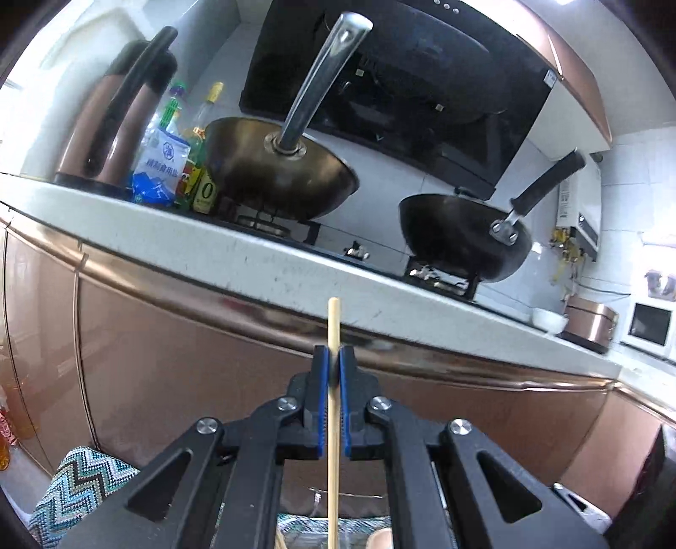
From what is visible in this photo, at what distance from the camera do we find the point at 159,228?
6.93 inches

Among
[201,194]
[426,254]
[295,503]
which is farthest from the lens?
[201,194]

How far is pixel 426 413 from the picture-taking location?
24.7 centimetres

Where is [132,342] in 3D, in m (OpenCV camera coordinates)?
(-0.198, 0.057, 0.193)

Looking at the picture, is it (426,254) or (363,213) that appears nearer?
(426,254)

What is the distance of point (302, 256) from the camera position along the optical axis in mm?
197

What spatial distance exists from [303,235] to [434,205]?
0.262 meters

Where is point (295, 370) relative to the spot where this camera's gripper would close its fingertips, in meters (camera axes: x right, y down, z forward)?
(-0.034, 0.040, 0.087)

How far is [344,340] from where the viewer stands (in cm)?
21.7

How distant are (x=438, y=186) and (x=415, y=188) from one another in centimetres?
9.3

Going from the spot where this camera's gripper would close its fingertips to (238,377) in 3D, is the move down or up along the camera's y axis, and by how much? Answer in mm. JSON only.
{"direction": "down", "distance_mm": 49}

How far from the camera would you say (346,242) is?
792mm

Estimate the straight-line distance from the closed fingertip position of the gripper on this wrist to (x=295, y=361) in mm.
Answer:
97

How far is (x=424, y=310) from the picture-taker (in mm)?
217

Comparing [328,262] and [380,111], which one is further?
[380,111]

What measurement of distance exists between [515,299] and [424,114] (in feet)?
2.687

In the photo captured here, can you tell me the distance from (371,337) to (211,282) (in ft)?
0.461

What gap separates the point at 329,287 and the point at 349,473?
22.8cm

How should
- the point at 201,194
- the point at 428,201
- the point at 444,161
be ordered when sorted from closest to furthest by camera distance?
the point at 428,201
the point at 201,194
the point at 444,161

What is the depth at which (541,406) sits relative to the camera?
29.1cm

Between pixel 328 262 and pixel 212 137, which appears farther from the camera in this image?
pixel 212 137

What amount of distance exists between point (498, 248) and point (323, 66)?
404mm

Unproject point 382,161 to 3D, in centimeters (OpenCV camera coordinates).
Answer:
(15.5, -39.9, 76.4)

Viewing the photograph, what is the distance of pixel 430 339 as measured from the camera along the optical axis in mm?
222

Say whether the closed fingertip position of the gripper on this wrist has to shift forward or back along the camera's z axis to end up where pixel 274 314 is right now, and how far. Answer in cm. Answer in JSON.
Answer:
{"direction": "forward", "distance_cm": 7.5}

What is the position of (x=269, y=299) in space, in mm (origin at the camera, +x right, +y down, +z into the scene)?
(-51, 12, 198)

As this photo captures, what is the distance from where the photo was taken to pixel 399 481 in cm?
4.8
